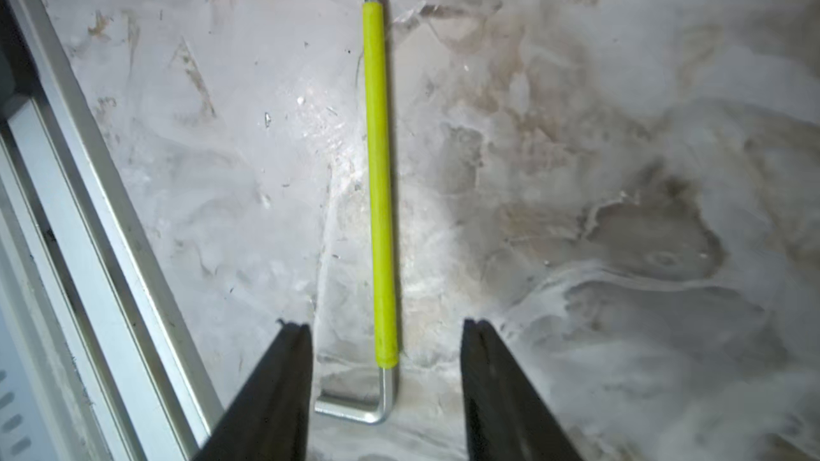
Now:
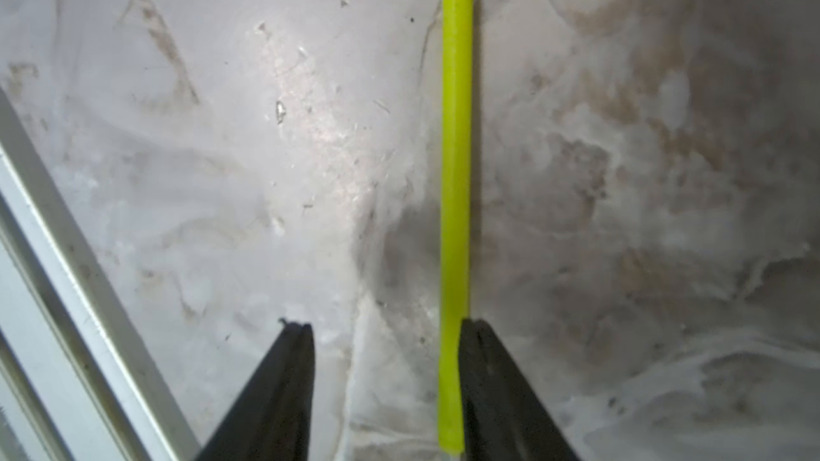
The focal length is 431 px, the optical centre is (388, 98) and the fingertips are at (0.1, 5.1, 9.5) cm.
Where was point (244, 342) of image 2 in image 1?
[243, 292]
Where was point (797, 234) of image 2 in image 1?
[615, 185]
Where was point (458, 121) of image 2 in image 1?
[376, 115]
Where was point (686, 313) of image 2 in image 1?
[547, 251]
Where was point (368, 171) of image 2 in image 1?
[324, 157]
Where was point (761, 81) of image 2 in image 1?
[574, 77]
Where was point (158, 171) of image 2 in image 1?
[188, 167]
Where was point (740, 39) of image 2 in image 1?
[557, 49]
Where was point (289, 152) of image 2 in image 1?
[273, 147]
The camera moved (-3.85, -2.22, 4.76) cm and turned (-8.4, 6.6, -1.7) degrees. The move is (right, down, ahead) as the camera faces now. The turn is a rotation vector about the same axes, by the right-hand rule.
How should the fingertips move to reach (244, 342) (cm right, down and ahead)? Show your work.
Same point in image 1: (243, 292)
Lens distortion: small
Corrected for the turn = (243, 292) rotated by (8.4, -6.6, 1.7) degrees = (190, 222)
Parallax in y = 222 - 342 = -120 px
Pixels from centre = 222 - 98 = 124 px
Depth = (focal length * move down - pixels from centre * move ahead) / parallax = (431 * (-2.22) - 124 * 4.76) / (-120) = (-956.82 - 590.24) / (-120) = -1547.06 / (-120) = 12.9 cm
Right of the camera: about -4.3 cm
Down from the camera: about 6.8 cm
Offset = (right, down, depth) - fingertips = (-4.3, 6.8, 12.9) - (0.1, 5.1, 9.5) = (-4.4, 1.7, 3.4) cm
Is that point where the fingertips would close? no
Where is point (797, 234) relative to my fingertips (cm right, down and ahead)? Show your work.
Same point in image 1: (615, 185)
Lens distortion: small
Corrected for the turn = (615, 185) rotated by (8.4, -6.6, 1.7) degrees = (550, 123)
Parallax in x = 550 - 797 = -247 px
Pixels from centre = 550 - 388 = 162 px
Depth = (focal length * move right - pixels from centre * move ahead) / parallax = (431 * (-3.85) - 162 * 4.76) / (-247) = (-1659.35 - 771.12) / (-247) = -2430.47 / (-247) = 9.8 cm
Right of the camera: about 9.4 cm
Down from the camera: about 2.9 cm
Offset = (right, down, depth) - fingertips = (9.4, 2.9, 9.8) - (0.1, 5.1, 9.5) = (9.3, -2.2, 0.3) cm
Is that point where the fingertips would close? no
